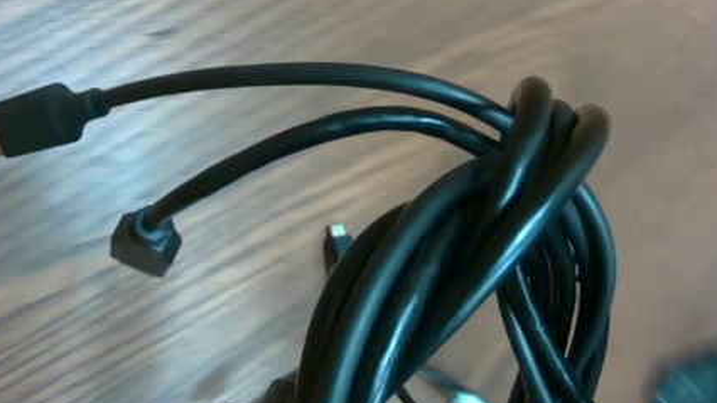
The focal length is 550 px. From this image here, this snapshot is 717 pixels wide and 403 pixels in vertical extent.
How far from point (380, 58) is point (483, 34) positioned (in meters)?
0.078

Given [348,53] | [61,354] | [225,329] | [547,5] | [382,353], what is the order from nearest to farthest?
[382,353]
[61,354]
[225,329]
[348,53]
[547,5]

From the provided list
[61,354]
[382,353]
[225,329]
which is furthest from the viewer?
[225,329]

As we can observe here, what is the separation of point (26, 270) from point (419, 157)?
196 millimetres

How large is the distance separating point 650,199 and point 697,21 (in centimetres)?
16.4

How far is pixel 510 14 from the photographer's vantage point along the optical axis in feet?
1.141

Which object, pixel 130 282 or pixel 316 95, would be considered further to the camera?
pixel 316 95

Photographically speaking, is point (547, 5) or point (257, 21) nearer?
point (257, 21)

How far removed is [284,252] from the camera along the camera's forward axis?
0.850ft

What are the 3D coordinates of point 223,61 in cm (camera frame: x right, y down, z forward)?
(-6.2, -6.4, 25.1)

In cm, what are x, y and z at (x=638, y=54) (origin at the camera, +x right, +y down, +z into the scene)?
(20.5, -10.7, 41.2)

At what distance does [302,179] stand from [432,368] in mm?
126

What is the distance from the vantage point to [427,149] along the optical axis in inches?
12.08

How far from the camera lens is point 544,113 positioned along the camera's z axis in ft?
0.329

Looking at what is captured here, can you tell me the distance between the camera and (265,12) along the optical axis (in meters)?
0.263

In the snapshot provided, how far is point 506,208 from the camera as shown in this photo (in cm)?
9.0

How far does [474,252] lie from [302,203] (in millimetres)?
184

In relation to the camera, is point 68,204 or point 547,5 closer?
point 68,204

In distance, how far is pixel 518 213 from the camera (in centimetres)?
8.9

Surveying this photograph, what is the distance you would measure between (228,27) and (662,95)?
33.5 cm

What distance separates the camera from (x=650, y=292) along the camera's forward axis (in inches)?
15.75

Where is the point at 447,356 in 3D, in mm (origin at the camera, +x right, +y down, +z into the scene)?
(49, 86, 304)

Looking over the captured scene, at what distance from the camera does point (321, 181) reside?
0.272 meters
